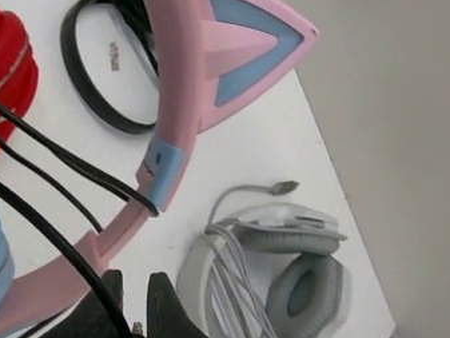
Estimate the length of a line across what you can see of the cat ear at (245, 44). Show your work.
Actual size: about 3.8 cm
Edge pixels: (205, 48), (316, 39)
Size in the image = sqrt((316 - 205)^2 + (48 - 39)^2) = 111 px
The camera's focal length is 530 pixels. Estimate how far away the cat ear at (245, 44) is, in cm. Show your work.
Depth = focal length * actual size / size in the image = 530 * 3.8 / 111 = 18.1 cm
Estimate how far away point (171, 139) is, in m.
0.175
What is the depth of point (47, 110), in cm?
47.7
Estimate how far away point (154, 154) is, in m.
0.180
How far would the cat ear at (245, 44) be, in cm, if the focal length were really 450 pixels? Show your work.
Depth = focal length * actual size / size in the image = 450 * 3.8 / 111 = 15.4 cm
